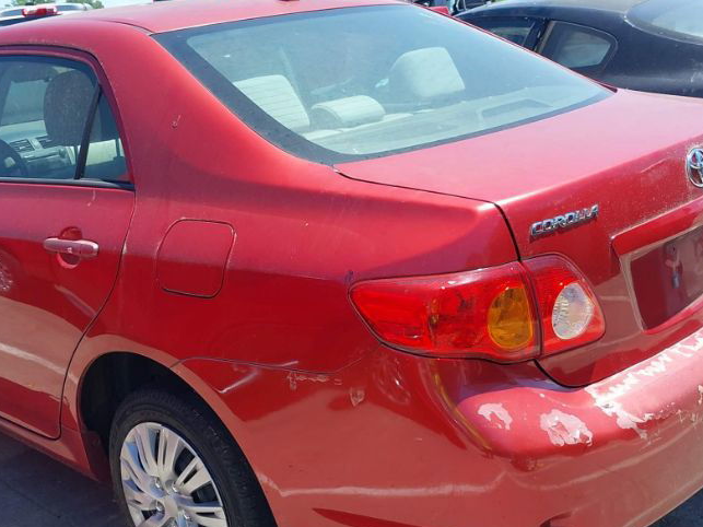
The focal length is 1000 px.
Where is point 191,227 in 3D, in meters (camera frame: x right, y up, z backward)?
(-0.41, 0.09, -2.54)

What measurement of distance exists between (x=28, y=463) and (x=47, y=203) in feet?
4.58

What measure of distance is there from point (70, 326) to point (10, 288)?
33cm

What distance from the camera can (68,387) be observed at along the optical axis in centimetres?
301

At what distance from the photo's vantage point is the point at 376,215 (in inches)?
87.5

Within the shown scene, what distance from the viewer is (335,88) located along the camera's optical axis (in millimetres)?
2933

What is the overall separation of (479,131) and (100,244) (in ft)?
3.56

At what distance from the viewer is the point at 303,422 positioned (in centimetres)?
231

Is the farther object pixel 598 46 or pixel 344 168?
pixel 598 46

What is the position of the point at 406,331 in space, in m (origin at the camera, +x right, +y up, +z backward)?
(0.11, -0.14, -2.12)

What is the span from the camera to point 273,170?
245 cm

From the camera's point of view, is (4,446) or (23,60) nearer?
(23,60)

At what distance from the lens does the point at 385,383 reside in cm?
215

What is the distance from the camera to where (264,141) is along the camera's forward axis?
2544mm

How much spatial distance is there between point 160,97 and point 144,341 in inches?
26.6

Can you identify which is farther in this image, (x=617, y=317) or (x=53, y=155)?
(x=53, y=155)

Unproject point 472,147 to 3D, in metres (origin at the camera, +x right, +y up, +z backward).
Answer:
(0.31, 0.29, -2.55)

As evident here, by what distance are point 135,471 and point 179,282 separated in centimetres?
71

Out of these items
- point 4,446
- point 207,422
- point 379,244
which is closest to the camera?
point 379,244

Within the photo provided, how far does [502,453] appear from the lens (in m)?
2.07

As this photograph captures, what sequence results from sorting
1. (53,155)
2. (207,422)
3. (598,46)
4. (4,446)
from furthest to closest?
(598,46), (4,446), (53,155), (207,422)

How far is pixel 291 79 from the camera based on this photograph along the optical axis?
9.48 feet

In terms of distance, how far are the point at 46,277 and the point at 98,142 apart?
0.43 metres
